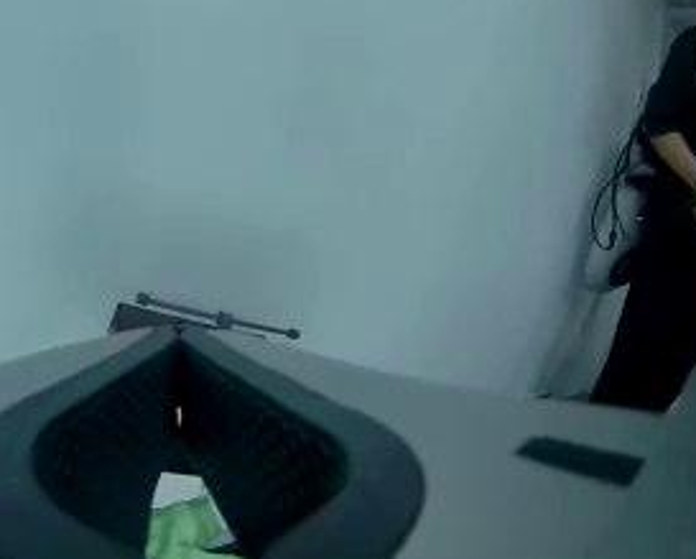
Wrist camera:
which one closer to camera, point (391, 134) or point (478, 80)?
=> Point (391, 134), it seems.
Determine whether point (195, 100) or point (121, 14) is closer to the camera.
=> Looks like point (121, 14).
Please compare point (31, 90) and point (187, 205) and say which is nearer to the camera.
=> Point (31, 90), it seems.
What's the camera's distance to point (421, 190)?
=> Roughly 813 millimetres.
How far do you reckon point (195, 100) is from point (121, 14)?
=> About 158 millimetres apart.
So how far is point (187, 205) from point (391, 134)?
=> Roughly 396 millimetres.
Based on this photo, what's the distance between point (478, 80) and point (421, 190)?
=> Somewhere around 278 millimetres.
